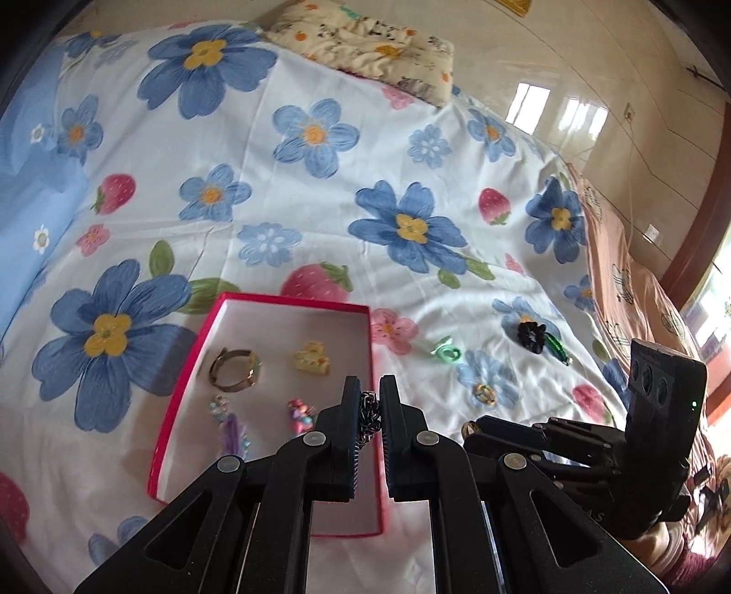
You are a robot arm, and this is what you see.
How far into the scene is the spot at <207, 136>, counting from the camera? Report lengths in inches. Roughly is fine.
About 15 inches.
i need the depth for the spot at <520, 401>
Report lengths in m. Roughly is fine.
About 0.36 meters.
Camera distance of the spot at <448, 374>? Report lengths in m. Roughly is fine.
About 0.37 meters.
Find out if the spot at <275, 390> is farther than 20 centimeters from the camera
Yes.
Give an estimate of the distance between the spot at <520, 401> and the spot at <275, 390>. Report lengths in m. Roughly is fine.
About 0.34 meters.
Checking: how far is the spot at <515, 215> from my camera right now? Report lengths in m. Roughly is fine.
About 0.70 meters.
